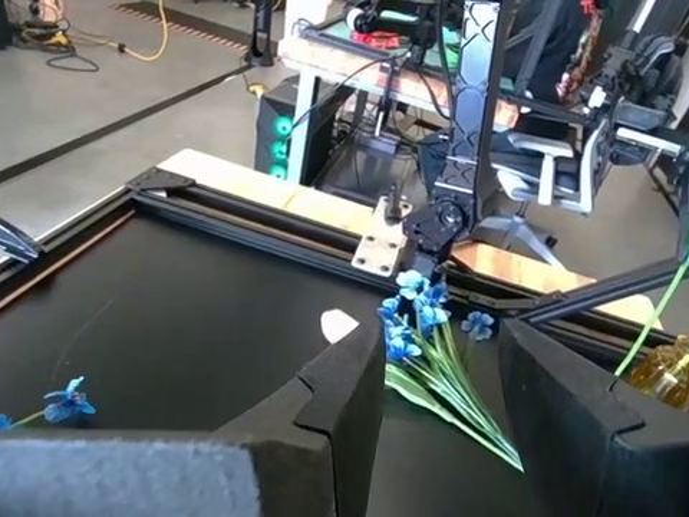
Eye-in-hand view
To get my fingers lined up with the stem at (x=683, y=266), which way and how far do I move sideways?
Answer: Right: 20.2 cm.
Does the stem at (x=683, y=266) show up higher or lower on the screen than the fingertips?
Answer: Higher.
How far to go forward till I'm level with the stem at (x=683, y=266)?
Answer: ~23.4 cm.
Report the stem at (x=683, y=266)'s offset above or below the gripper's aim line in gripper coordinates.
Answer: Down: 6.7 cm.
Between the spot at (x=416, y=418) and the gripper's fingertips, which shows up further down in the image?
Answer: The spot at (x=416, y=418).
